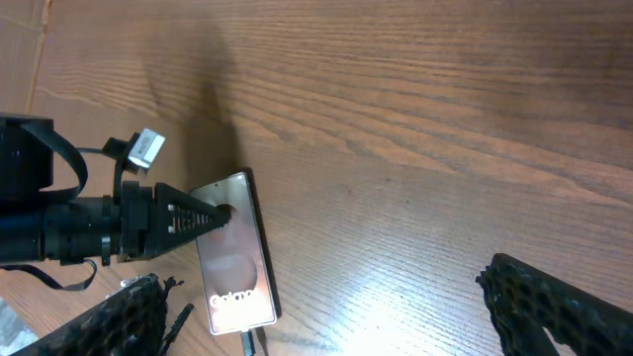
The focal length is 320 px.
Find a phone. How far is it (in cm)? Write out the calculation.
Location: (240, 302)
Opposite edges: (214, 183), (245, 330)
Size in pixels = sqrt((245 - 214)^2 + (330 - 183)^2) = 150 px
Real size ≈ 16.5 cm
Depth = focal length * real size / size in pixels = 320 * 16.5 / 150 = 35.2 cm
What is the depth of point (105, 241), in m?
0.273
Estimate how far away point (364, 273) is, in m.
0.290
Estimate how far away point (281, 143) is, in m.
0.346
